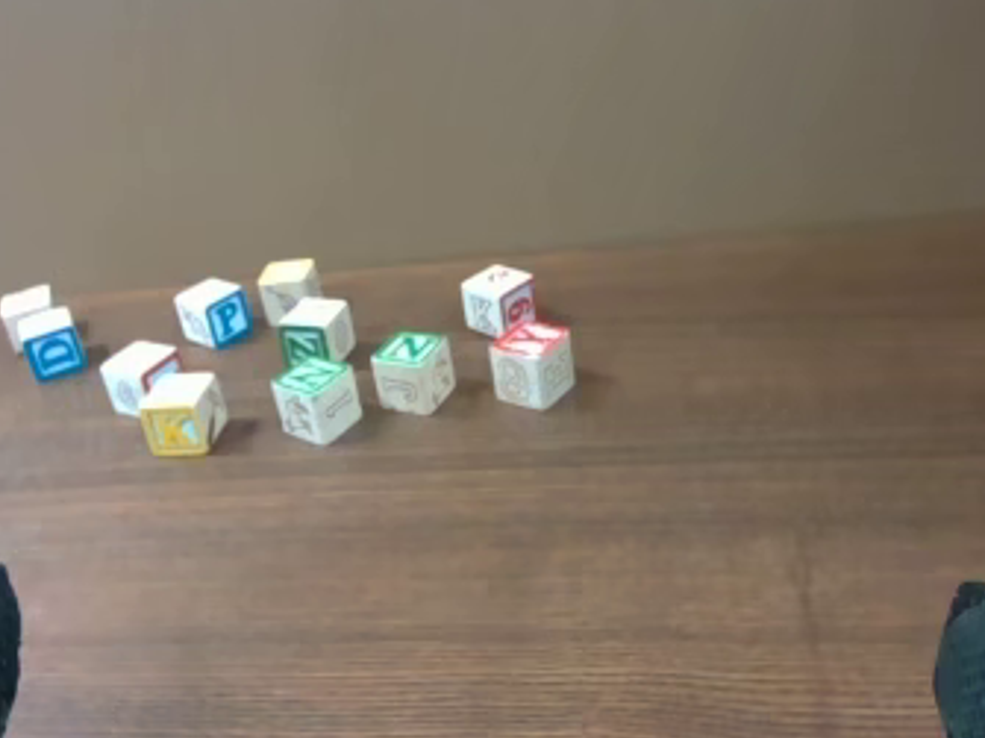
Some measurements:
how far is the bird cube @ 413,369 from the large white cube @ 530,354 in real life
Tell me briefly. As the crow flies, the large white cube @ 530,354 to the bird cube @ 413,369 is 5.8 centimetres.
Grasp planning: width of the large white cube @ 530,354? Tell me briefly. The large white cube @ 530,354 measures 3.9 centimetres across.
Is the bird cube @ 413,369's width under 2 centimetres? No.
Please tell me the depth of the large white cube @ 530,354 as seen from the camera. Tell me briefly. The estimated depth of the large white cube @ 530,354 from the camera is 45.9 centimetres.
